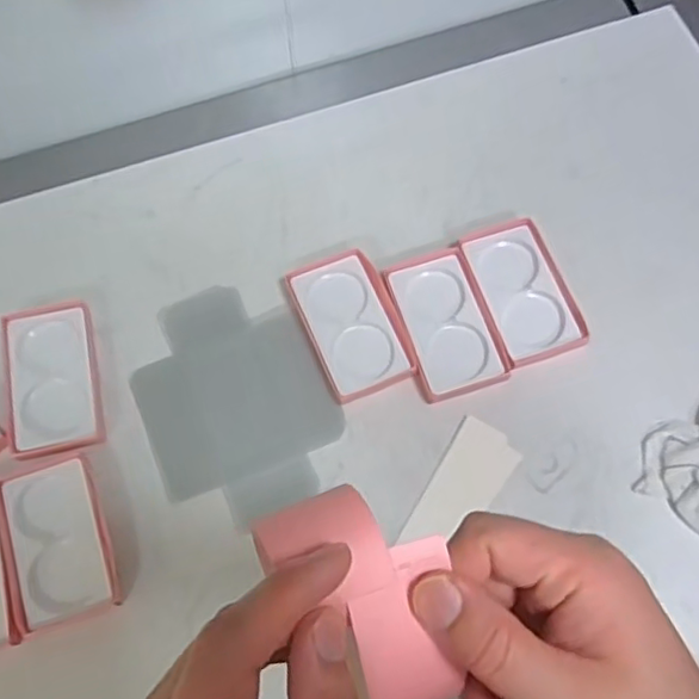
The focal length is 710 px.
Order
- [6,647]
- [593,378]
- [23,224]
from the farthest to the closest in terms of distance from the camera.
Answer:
[23,224]
[593,378]
[6,647]

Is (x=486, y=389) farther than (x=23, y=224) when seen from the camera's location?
No

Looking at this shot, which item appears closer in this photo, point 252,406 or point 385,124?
point 252,406

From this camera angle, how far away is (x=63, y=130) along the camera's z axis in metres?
0.809

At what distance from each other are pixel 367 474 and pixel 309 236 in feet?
0.846

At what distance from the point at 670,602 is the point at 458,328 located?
1.031 ft

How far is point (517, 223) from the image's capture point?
29.07 inches

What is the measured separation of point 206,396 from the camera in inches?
27.52

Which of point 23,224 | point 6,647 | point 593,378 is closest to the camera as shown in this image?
point 6,647

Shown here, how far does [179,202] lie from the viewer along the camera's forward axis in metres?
0.771

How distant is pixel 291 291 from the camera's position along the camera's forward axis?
713mm

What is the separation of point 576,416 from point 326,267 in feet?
0.934

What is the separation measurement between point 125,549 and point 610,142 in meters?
0.645

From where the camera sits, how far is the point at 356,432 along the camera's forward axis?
679mm

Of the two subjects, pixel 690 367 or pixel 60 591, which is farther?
pixel 690 367

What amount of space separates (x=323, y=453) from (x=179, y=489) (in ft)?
0.456

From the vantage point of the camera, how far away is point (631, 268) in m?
0.729

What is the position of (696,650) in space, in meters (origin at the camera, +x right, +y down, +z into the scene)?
(0.302, 0.263, 0.614)

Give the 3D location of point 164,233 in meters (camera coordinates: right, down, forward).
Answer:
(-0.196, -0.123, 0.757)

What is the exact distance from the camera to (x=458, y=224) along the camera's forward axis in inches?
29.88

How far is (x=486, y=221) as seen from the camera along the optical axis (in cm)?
75.8

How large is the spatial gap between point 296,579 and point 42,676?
0.493 m

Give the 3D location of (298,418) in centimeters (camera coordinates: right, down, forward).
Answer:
(-4.9, 6.7, 68.7)
